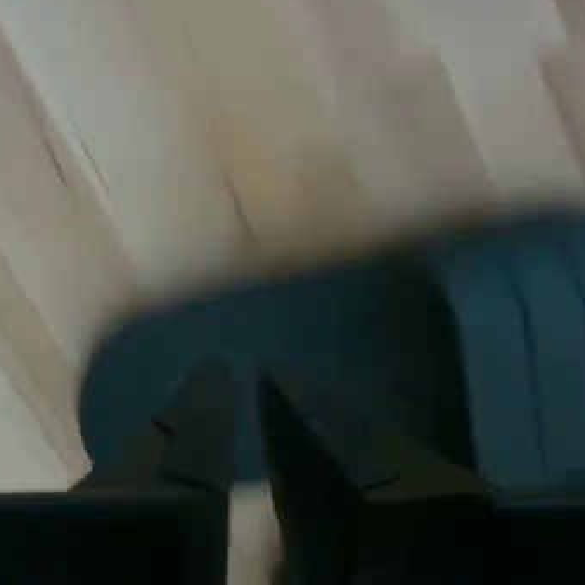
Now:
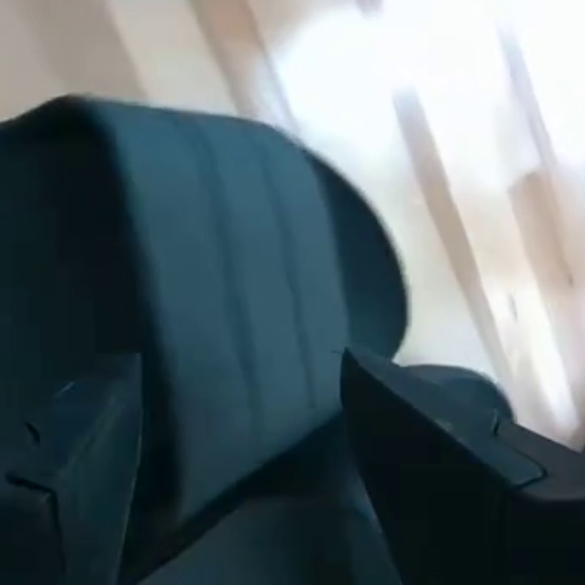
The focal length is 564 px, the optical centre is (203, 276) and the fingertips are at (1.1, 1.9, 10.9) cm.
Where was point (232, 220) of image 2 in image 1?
[538, 338]
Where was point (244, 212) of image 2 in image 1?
[554, 333]
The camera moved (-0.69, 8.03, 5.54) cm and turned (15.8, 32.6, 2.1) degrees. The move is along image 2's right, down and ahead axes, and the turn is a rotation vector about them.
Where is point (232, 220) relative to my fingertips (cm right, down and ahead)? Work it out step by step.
In image 1: (538, 338)
Lens distortion: small
Without the rotation = (538, 338) rotated by (-15.8, -32.6, -2.1) degrees = (196, 481)
Parallax in y = 481 − 220 = 261 px
Pixels from centre = 481 − 276 = 205 px
Depth = (focal length × move down − pixels from centre × move ahead) ÷ parallax = (564 × 8.03 − 205 × 5.54) ÷ 261 = (4528.92 − 1135.7) ÷ 261 = 3393.22 ÷ 261 = 13.0 cm
Right of the camera = (x − centre x) × depth ÷ focal length = (232 − 203) × 13.0 ÷ 564 = 0.7 cm
Down from the camera = (y − centre y) × depth ÷ focal length = (220 − 276) × 13.0 ÷ 564 = -1.3 cm
From the fingertips = (right, down, depth) − fingertips = (0.7, -1.3, 13.0) − (1.1, 1.9, 10.9) = (-0.4, -3.2, 2.1) cm
Between the fingers? no
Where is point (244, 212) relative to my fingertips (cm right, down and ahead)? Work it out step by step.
In image 1: (554, 333)
Lens distortion: small
Without the rotation = (554, 333) rotated by (-15.8, -32.6, -2.1) degrees = (207, 474)
Parallax in y = 474 − 212 = 262 px
Pixels from centre = 474 − 276 = 198 px
Depth = (focal length × move down − pixels from centre × move ahead) ÷ parallax = (564 × 8.03 − 198 × 5.54) ÷ 262 = (4528.92 − 1096.92) ÷ 262 = 3432 ÷ 262 = 13.1 cm
Right of the camera = (x − centre x) × depth ÷ focal length = (244 − 203) × 13.1 ÷ 564 = 1.0 cm
Down from the camera = (y − centre y) × depth ÷ focal length = (212 − 276) × 13.1 ÷ 564 = -1.5 cm
From the fingertips = (right, down, depth) − fingertips = (1.0, -1.5, 13.1) − (1.1, 1.9, 10.9) = (-0.1, -3.4, 2.2) cm
Between the fingers? no
